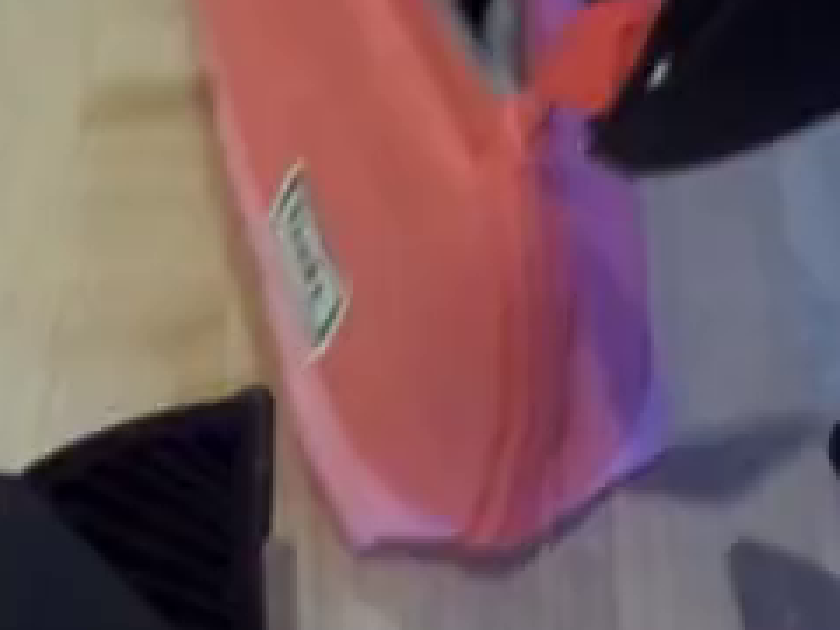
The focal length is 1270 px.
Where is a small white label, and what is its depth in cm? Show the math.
Position in the image: (316, 281)
Edge pixels: (285, 176), (334, 337)
Size in the image = sqrt((334 - 285)^2 + (337 - 176)^2) = 168 px
True size: about 3.5 cm
Distance = focal length * true size / size in the image = 1270 * 3.5 / 168 = 26.5 cm
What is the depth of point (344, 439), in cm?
27.7
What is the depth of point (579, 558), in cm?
27.9
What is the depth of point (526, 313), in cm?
22.4
